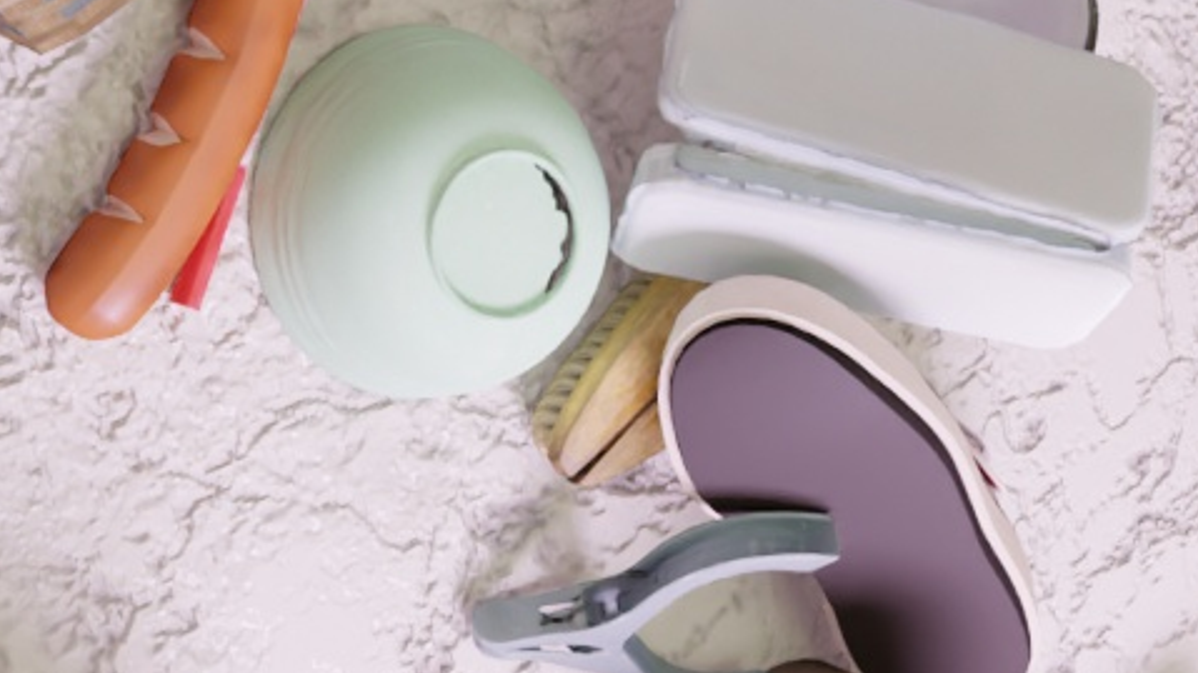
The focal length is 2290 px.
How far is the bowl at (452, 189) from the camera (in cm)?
90.6
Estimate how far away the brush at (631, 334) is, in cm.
100.1
